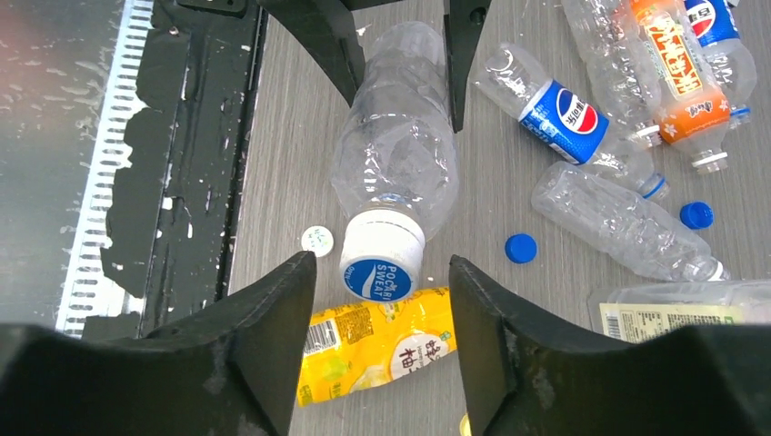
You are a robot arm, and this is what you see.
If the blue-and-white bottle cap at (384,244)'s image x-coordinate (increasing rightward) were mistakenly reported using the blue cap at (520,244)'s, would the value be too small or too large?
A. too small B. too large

B

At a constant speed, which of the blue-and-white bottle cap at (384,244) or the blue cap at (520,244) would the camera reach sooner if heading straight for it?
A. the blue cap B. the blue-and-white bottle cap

B

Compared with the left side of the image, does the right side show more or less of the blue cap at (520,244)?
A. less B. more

B

